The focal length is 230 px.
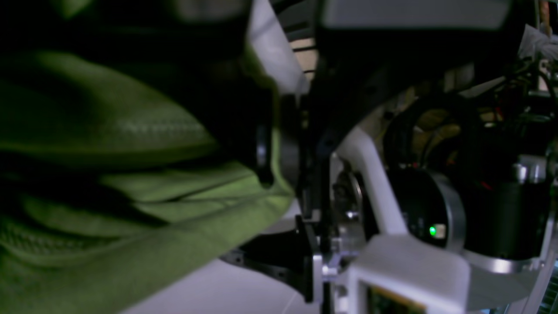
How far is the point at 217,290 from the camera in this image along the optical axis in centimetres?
22.8

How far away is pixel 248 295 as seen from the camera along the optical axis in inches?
10.07

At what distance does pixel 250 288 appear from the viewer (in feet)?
0.838

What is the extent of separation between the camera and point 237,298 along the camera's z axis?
247mm
